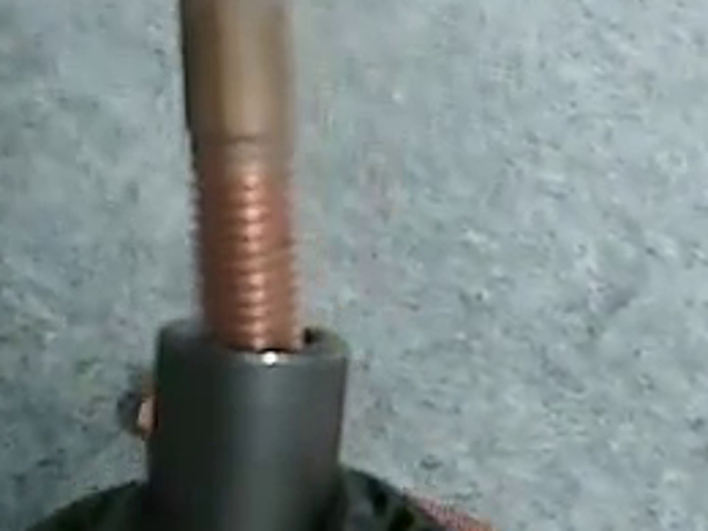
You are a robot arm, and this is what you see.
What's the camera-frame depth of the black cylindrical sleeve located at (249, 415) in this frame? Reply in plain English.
The distance between the lens and the black cylindrical sleeve located at (249, 415) is 113 mm.
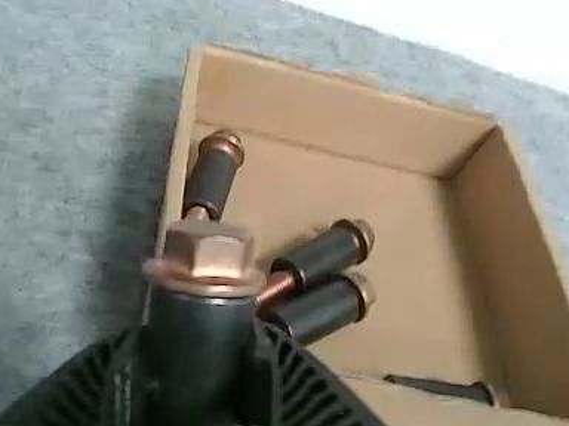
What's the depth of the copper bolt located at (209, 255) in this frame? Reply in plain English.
The distance between the lens and the copper bolt located at (209, 255) is 118 mm.
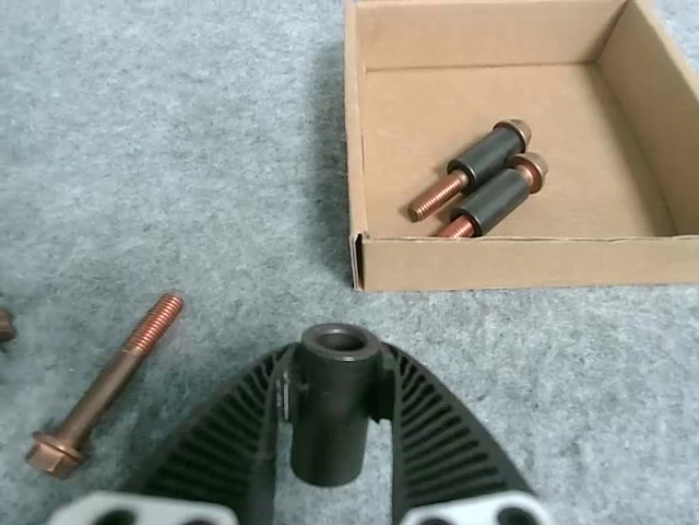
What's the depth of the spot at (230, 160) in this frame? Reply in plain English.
The distance between the lens and the spot at (230, 160) is 247 mm.
